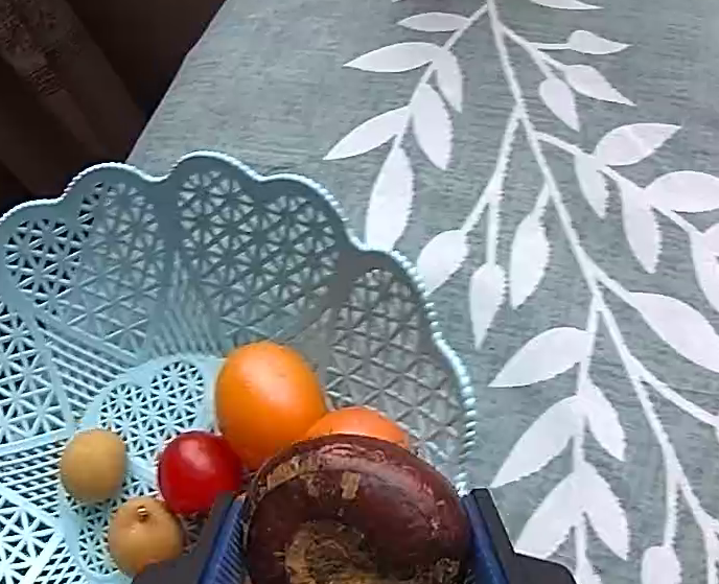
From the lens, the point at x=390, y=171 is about 0.25 m away.
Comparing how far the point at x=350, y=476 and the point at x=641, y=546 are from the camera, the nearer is the point at x=350, y=476.
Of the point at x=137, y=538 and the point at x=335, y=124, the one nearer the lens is the point at x=137, y=538.
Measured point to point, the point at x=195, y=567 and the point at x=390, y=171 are 0.19 m apart.
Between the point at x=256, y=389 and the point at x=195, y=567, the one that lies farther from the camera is the point at x=256, y=389.
